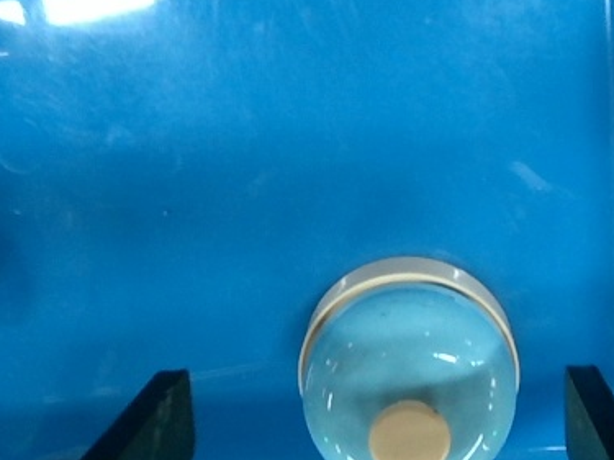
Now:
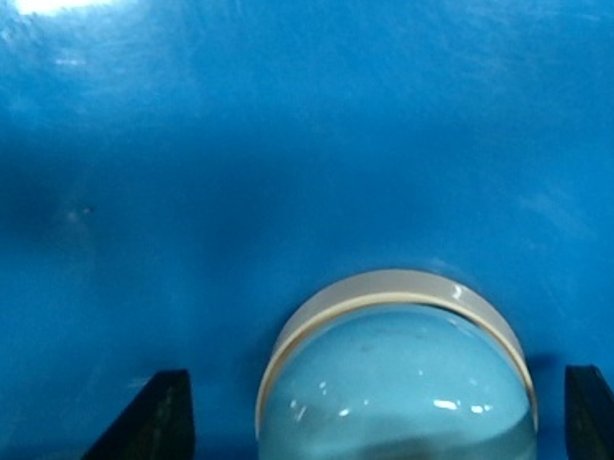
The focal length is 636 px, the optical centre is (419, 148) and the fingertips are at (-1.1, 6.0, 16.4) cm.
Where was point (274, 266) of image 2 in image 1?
[310, 255]
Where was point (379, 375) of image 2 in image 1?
[394, 336]
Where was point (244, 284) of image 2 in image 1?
[287, 269]
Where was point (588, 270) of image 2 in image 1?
[559, 255]
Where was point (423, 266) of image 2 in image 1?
[428, 253]
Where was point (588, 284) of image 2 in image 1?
[560, 266]
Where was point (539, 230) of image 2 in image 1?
[520, 222]
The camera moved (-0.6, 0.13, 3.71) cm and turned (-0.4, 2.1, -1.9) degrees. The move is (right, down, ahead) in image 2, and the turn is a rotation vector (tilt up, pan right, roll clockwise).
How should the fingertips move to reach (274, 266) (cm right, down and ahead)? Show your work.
In image 1: (310, 255)
Lens distortion: small
Without the rotation = (310, 255) rotated by (0.4, -2.1, 1.9) degrees = (283, 247)
Shift in y = 247 - 266 = -19 px
Pixels from centre = 247 - 148 = 99 px
Depth = (focal length · move down - pixels from centre · move ahead) / shift = (636 · 0.13 - 99 · 3.71) / (-19) = (82.68 - 367.29) / (-19) = -284.61 / (-19) = 15.0 cm
Right of the camera = (x - centre x) · depth / focal length = (274 - 419) · 15.0 / 636 = -3.4 cm
Down from the camera = (y - centre y) · depth / focal length = (266 - 148) · 15.0 / 636 = 2.8 cm
From the fingertips = (right, down, depth) - fingertips = (-3.4, 2.8, 15.0) - (-1.1, 6.0, 16.4) = (-2.3, -3.2, -1.4) cm
Is that point where the fingertips would close? no
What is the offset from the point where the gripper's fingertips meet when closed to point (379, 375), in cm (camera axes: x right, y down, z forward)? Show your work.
In image 1: (394, 336)
Lens distortion: small
Without the rotation = (394, 336) rotated by (0.4, -2.1, 1.9) degrees = (365, 330)
Shift in y = 330 - 375 = -45 px
Pixels from centre = 330 - 148 = 182 px
Depth = (focal length · move down - pixels from centre · move ahead) / shift = (636 · 0.13 - 182 · 3.71) / (-45) = (82.68 - 675.22) / (-45) = -592.54 / (-45) = 13.2 cm
Right of the camera = (x - centre x) · depth / focal length = (379 - 419) · 13.2 / 636 = -0.8 cm
Down from the camera = (y - centre y) · depth / focal length = (375 - 148) · 13.2 / 636 = 4.7 cm
From the fingertips = (right, down, depth) - fingertips = (-0.8, 4.7, 13.2) - (-1.1, 6.0, 16.4) = (0.3, -1.3, -3.2) cm
Is that point where the fingertips would close? maybe
